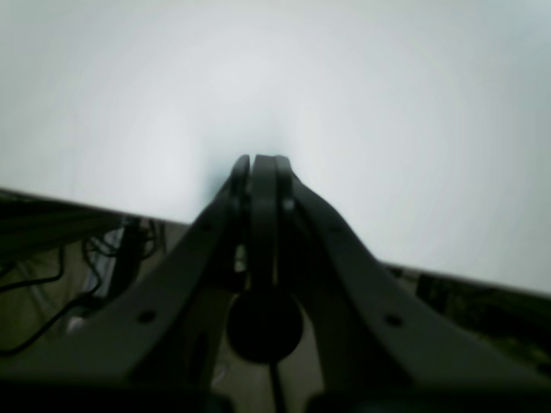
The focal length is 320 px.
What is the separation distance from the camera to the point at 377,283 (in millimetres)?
66

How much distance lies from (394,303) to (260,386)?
38.05 inches

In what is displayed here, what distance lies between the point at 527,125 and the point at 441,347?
16.7 cm

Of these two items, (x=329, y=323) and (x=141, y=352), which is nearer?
(x=141, y=352)

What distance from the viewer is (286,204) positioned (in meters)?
0.091

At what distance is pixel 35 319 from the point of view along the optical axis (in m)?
0.799

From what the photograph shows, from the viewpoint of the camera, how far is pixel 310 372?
90.5 centimetres

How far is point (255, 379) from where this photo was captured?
886mm

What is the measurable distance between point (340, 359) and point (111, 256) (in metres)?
0.821

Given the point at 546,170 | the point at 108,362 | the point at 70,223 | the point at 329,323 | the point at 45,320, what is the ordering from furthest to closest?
1. the point at 45,320
2. the point at 70,223
3. the point at 546,170
4. the point at 329,323
5. the point at 108,362

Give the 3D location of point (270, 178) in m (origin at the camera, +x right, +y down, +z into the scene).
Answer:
(-0.002, -0.009, 0.098)

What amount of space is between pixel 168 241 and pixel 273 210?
804 mm

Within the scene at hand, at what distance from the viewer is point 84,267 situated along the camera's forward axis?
80.8cm

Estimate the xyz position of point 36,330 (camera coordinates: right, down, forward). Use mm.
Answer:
(-625, 324, 801)

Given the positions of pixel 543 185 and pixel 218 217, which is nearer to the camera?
pixel 218 217

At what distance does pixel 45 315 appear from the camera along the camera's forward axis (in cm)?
80.2

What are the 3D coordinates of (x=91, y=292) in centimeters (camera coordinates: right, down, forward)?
(-45.6, 21.4, 76.7)

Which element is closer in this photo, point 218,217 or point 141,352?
point 141,352

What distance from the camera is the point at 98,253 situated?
0.773 meters

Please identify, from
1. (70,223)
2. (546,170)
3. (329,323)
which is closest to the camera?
(329,323)

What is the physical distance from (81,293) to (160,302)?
0.892 m

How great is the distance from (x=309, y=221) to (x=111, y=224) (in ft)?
2.473

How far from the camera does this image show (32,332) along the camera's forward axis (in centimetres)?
80.0
